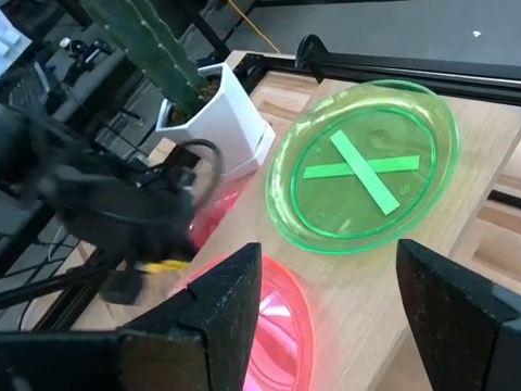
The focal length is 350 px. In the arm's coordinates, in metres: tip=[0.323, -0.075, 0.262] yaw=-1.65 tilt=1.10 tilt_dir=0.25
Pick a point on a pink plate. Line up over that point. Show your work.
Pink plate: pixel (279, 370)
Where the gripper would land: (438, 346)
Error right in the picture: about -0.103 m
Error up in the picture: about -0.003 m
Picture right, in the arm's axes = (cos(yaw), sin(yaw)) = (cos(-1.65), sin(-1.65)) = (-0.079, -0.997)
Picture up, in the arm's axes = (-sin(yaw), cos(yaw)) = (0.997, -0.079)
Move = error right * picture right + error up * picture up = -0.103 * (-0.079, -0.997) + (-0.003) * (0.997, -0.079) = (0.005, 0.103) m
Target = tip + move = (0.323, -0.075) + (0.005, 0.103) = (0.328, 0.028) m
Distance to move = sqrt(0.005^2 + 0.103^2) = 0.103 m
Lined up before the move (within 0.02 m)? 0.103 >= 0.02, so no
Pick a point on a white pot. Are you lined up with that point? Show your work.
White pot: pixel (228, 123)
Where the gripper would land: (438, 346)
Error right in the picture: about -0.226 m
Error up in the picture: about 0.341 m
Picture right, in the arm's axes = (cos(yaw), sin(yaw)) = (cos(-1.65), sin(-1.65)) = (-0.079, -0.997)
Picture up, in the arm's axes = (-sin(yaw), cos(yaw)) = (0.997, -0.079)
Move = error right * picture right + error up * picture up = -0.226 * (-0.079, -0.997) + 0.341 * (0.997, -0.079) = (0.358, 0.198) m
Target = tip + move = (0.323, -0.075) + (0.358, 0.198) = (0.681, 0.123) m
Distance to move = sqrt(0.358^2 + 0.198^2) = 0.409 m
Lined up (within 0.02 m)? 0.409 >= 0.02, so no
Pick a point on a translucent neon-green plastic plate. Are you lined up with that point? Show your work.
Translucent neon-green plastic plate: pixel (363, 167)
Where the gripper would land: (438, 346)
Error right in the picture: about -0.025 m
Error up in the picture: about 0.137 m
Picture right, in the arm's axes = (cos(yaw), sin(yaw)) = (cos(-1.65), sin(-1.65)) = (-0.079, -0.997)
Picture up, in the arm's axes = (-sin(yaw), cos(yaw)) = (0.997, -0.079)
Move = error right * picture right + error up * picture up = -0.025 * (-0.079, -0.997) + 0.137 * (0.997, -0.079) = (0.139, 0.014) m
Target = tip + move = (0.323, -0.075) + (0.139, 0.014) = (0.462, -0.061) m
Distance to move = sqrt(0.139^2 + 0.014^2) = 0.140 m
Lined up (within 0.02 m)? 0.140 >= 0.02, so no
